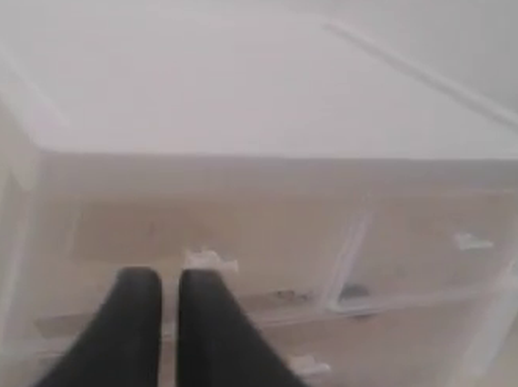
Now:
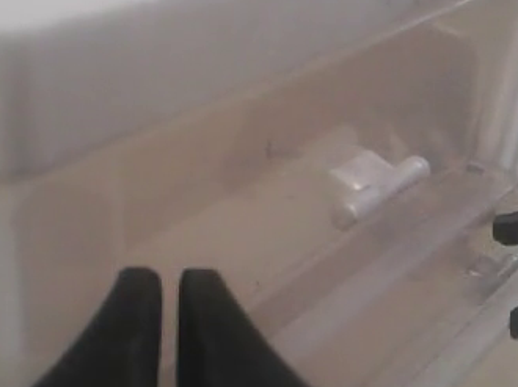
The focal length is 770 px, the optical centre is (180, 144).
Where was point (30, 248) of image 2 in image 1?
[64, 242]
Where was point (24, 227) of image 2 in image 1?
[65, 233]
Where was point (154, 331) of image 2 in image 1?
on the gripper
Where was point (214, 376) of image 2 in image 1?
on the gripper
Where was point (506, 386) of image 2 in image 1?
out of view
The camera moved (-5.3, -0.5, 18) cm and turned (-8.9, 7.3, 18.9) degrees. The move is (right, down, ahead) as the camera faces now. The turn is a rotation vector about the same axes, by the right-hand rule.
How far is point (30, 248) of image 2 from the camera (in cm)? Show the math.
In image 1: (64, 242)
Lens distortion: small
With the camera's turn undone = (64, 242) rotated by (8.9, -7.3, -18.9) degrees = (-16, 174)
Disparity in y = 174 - 248 = -74 px
Pixels from centre = 174 - 144 = 30 px
Depth = (focal length · move down - pixels from centre · move ahead) / disparity = (770 · (-0.5) - 30 · 18) / (-74) = (-385 - 540) / (-74) = -925 / (-74) = 12.5 cm
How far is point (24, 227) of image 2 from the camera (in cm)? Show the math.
In image 1: (65, 233)
Lens distortion: small
With the camera's turn undone = (65, 233) rotated by (8.9, -7.3, -18.9) degrees = (-18, 165)
Disparity in y = 165 - 227 = -62 px
Pixels from centre = 165 - 144 = 21 px
Depth = (focal length · move down - pixels from centre · move ahead) / disparity = (770 · (-0.5) - 21 · 18) / (-62) = (-385 - 378) / (-62) = -763 / (-62) = 12.3 cm
